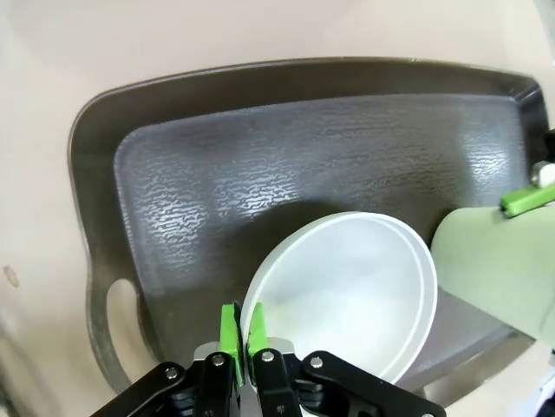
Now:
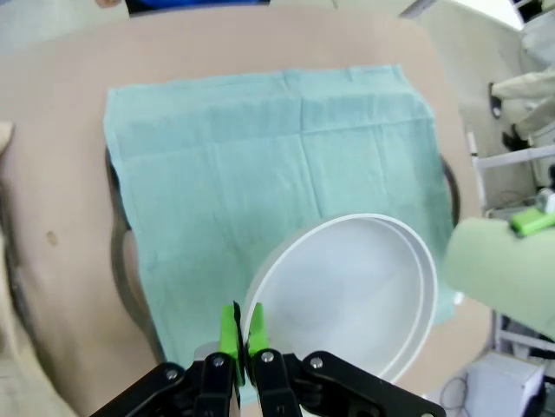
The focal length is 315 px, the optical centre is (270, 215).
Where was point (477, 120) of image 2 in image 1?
hidden
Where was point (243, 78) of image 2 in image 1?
[311, 21]
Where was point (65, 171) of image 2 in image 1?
[19, 174]
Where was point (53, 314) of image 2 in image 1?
[27, 371]
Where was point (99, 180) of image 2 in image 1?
[68, 189]
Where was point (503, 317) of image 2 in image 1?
hidden
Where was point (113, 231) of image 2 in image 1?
[87, 287]
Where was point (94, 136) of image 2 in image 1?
[59, 116]
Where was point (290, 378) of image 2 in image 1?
on the gripper
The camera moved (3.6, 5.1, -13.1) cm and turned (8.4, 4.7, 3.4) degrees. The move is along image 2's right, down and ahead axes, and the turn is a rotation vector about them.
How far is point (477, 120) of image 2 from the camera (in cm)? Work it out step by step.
Match in image 1: hidden, so can't triangulate
Depth ≈ 167.5 cm
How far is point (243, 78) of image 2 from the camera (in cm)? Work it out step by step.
Match in image 1: (311, 21)
Lens distortion: too large to triangulate
Depth ≈ 33.3 cm
